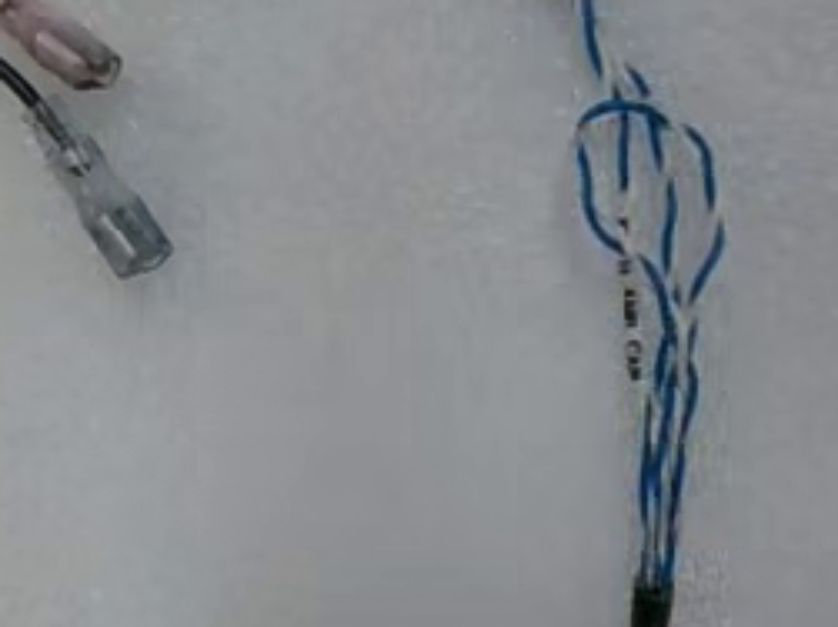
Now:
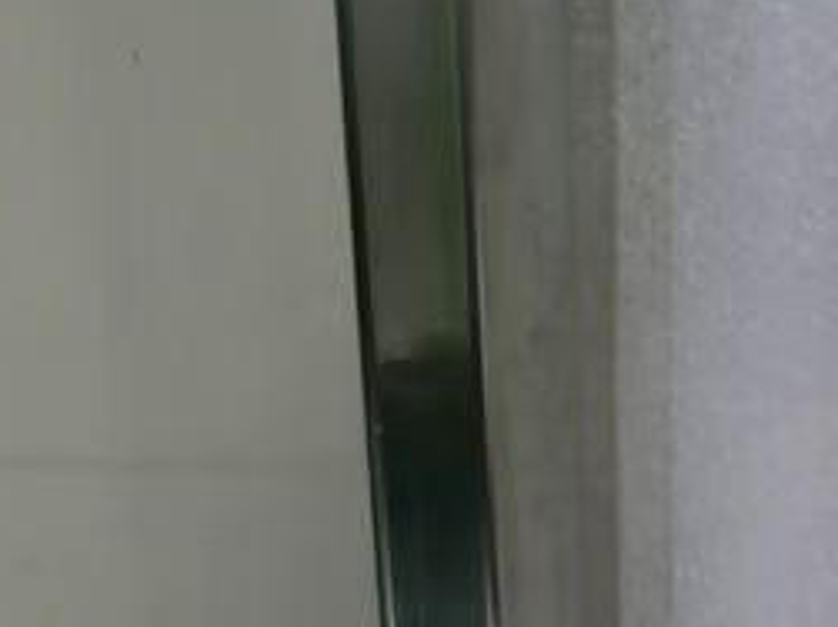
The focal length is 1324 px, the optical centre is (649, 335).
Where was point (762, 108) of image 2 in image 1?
out of view
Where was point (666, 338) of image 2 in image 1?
out of view
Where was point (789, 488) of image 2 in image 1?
out of view
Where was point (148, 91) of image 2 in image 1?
out of view
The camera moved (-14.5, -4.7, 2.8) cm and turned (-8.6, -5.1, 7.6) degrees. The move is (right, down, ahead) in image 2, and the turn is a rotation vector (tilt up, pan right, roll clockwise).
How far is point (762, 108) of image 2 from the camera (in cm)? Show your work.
In image 1: out of view, so can't triangulate
Estimated depth ≈ 13.6 cm
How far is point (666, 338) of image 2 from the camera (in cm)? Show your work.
In image 1: out of view, so can't triangulate
Estimated depth ≈ 14.4 cm
